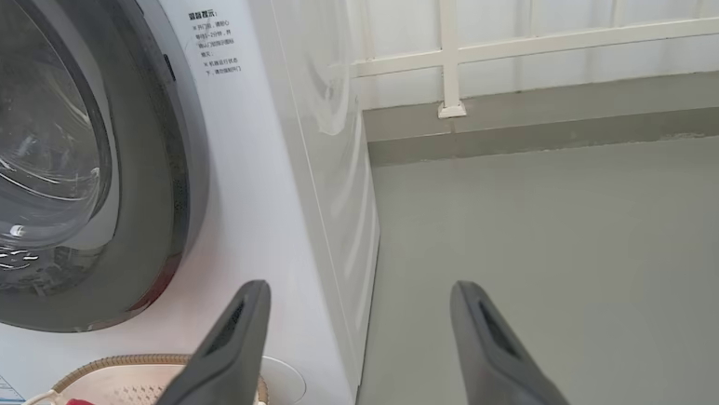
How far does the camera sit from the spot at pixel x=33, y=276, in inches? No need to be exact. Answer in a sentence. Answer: Relative to the camera, the spot at pixel x=33, y=276 sits at a depth of 19 inches.
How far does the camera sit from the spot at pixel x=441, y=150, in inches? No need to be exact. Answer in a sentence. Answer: Relative to the camera, the spot at pixel x=441, y=150 sits at a depth of 50 inches.
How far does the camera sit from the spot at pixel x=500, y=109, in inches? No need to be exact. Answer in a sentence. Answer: Relative to the camera, the spot at pixel x=500, y=109 sits at a depth of 53 inches.
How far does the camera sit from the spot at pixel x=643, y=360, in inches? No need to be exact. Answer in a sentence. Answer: Relative to the camera, the spot at pixel x=643, y=360 sits at a depth of 25 inches.
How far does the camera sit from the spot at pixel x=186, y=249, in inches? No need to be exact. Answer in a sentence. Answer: Relative to the camera, the spot at pixel x=186, y=249 sits at a depth of 17 inches.
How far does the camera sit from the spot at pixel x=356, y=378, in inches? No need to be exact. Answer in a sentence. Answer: Relative to the camera, the spot at pixel x=356, y=378 sits at a depth of 24 inches.
